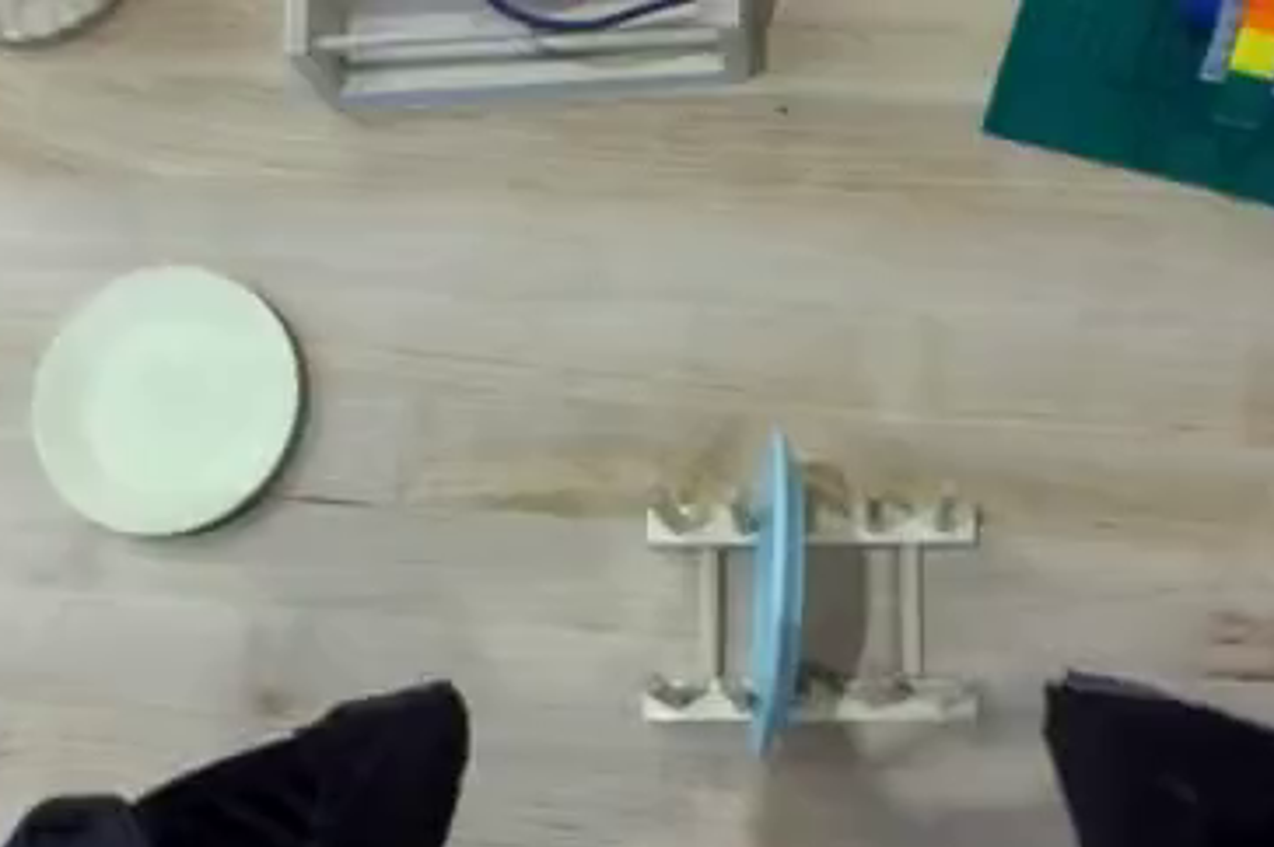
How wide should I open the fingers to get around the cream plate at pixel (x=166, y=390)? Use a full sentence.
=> The estimated width of the cream plate at pixel (x=166, y=390) is 118 mm.
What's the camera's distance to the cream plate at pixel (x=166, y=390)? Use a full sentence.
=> The estimated depth of the cream plate at pixel (x=166, y=390) from the camera is 539 mm.
